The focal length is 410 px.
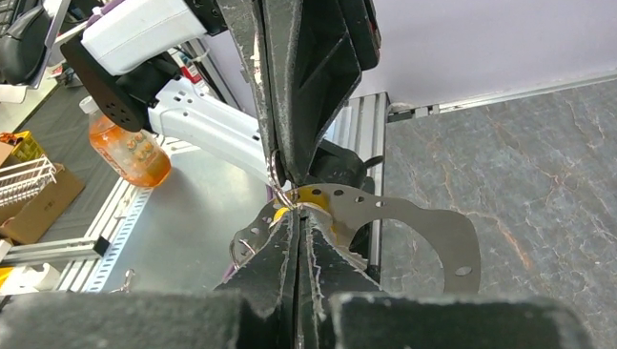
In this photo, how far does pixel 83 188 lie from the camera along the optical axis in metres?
2.546

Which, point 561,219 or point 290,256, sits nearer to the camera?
point 290,256

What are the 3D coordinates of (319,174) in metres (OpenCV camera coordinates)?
(0.013, -0.001, 0.458)

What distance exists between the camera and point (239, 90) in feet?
2.631

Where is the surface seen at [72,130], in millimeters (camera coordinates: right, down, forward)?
(-1879, -354, 3248)

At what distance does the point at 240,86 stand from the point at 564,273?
0.606 meters

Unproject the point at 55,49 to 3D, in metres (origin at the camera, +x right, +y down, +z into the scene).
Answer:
(-0.318, -0.158, 0.511)

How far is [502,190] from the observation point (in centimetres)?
52.7

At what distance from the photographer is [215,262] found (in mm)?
621

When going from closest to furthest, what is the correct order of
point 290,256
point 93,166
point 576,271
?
1. point 290,256
2. point 576,271
3. point 93,166

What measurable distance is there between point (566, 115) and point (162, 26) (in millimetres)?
530

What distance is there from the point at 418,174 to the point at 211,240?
1.104 ft

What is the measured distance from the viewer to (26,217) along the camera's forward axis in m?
2.284

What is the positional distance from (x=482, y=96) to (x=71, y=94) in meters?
4.085

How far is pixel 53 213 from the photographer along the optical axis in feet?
7.891

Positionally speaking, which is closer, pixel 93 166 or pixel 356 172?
pixel 356 172

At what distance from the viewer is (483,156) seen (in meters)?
0.575

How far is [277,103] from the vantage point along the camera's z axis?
0.163 metres

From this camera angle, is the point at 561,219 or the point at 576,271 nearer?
the point at 576,271

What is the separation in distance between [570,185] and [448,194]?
0.141m

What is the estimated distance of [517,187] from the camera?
1.714ft

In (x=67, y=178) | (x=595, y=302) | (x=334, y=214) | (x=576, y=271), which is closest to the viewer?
(x=334, y=214)

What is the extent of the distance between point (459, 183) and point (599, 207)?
0.520 feet
